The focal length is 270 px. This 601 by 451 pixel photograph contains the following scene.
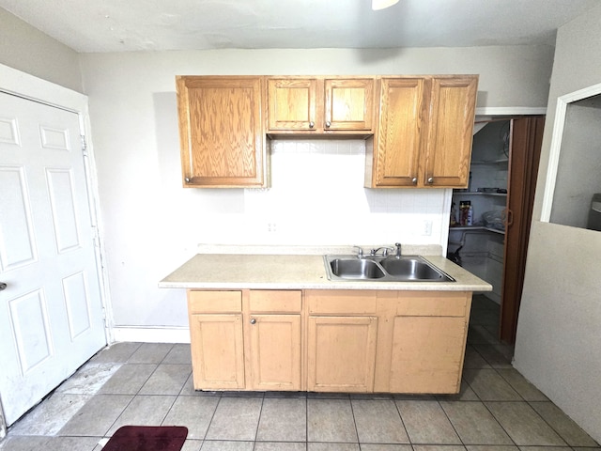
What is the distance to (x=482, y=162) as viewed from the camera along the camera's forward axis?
10.9ft

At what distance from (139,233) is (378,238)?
2.08m

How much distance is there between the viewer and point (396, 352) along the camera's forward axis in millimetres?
1731

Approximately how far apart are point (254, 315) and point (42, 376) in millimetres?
1561

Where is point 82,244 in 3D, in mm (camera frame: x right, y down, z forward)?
(-1771, 156, 2162)

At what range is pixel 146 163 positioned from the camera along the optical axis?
7.36 feet

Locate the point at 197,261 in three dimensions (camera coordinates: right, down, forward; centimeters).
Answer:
(-80, 28, 207)

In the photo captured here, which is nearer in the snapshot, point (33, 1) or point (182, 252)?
point (33, 1)

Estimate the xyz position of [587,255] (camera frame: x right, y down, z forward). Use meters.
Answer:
(1.70, 0.18, 1.58)

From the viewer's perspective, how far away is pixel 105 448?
1.50 metres

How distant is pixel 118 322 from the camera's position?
246cm

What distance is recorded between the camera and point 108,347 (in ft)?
7.94

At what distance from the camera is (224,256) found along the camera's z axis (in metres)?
2.21

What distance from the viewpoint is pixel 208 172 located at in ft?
6.22

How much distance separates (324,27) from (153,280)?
2423 mm

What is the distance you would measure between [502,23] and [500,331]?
250 cm

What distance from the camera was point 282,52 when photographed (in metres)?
2.08

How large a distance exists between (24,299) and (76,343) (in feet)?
2.01

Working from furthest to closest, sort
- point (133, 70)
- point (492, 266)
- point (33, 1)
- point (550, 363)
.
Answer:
point (492, 266)
point (133, 70)
point (550, 363)
point (33, 1)

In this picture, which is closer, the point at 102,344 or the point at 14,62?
the point at 14,62

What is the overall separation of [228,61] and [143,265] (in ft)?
6.13

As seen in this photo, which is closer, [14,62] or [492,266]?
[14,62]

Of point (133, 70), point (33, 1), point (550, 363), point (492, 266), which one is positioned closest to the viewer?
point (33, 1)
